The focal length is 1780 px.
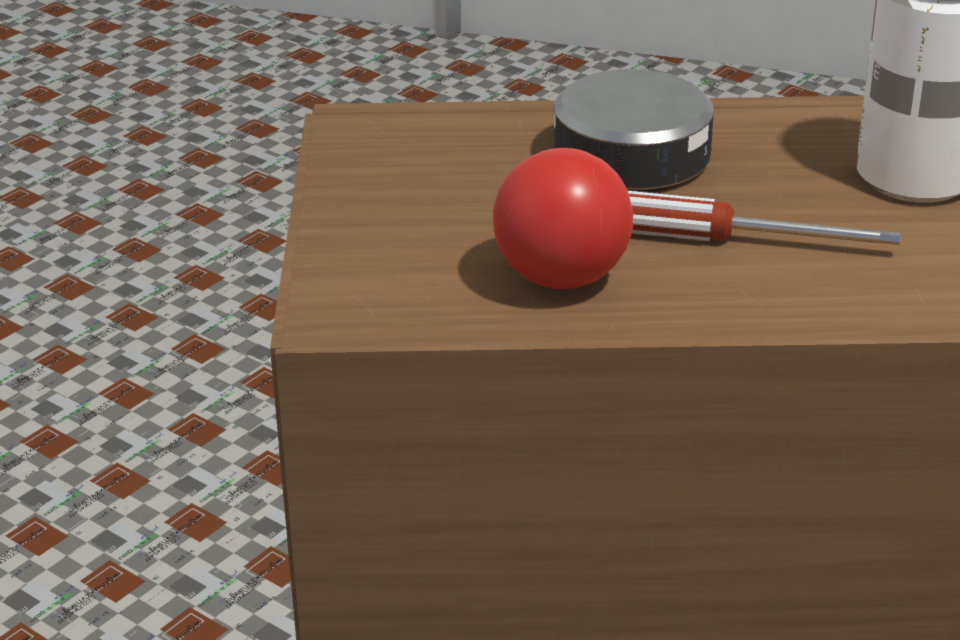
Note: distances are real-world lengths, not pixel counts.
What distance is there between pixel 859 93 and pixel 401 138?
3436 mm

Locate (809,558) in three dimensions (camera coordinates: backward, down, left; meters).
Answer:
(-0.884, 0.119, -0.164)

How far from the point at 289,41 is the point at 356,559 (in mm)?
3780

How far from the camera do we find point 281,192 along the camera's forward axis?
387.9 cm

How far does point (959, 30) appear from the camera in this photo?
0.864 meters

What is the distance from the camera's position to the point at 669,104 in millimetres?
943

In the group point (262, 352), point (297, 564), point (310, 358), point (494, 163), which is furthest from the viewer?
point (262, 352)

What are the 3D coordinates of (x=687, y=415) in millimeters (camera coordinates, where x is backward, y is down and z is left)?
(-835, 45, -97)

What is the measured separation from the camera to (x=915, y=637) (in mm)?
914

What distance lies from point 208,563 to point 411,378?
6.907 ft

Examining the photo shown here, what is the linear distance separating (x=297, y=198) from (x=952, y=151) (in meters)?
0.337

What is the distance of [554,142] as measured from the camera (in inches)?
37.65

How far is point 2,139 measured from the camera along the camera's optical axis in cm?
410.2

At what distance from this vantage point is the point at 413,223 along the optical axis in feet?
2.986

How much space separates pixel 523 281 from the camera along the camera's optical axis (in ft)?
2.828

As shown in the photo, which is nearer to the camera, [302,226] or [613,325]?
[613,325]

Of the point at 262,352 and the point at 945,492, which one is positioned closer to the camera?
the point at 945,492
